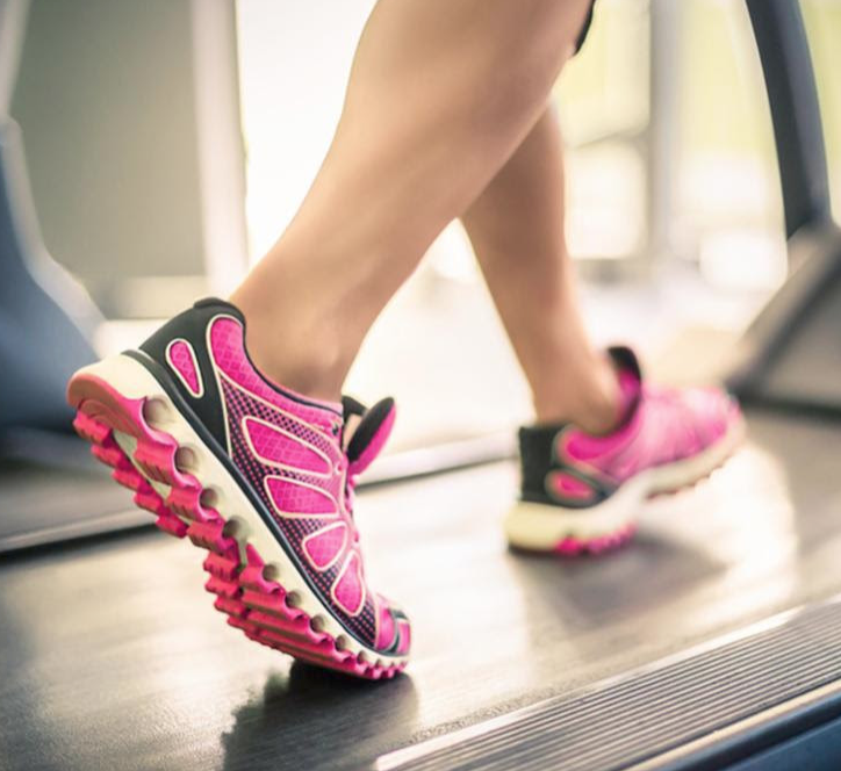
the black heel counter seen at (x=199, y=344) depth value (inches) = 34.7
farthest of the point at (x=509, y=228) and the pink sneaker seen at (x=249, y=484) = point at (x=509, y=228)
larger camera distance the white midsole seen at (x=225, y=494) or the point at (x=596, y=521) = point at (x=596, y=521)
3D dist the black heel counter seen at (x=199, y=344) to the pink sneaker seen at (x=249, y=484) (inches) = 3.5
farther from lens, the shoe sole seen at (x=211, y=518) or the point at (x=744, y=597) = point at (x=744, y=597)
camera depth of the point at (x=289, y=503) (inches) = 35.1
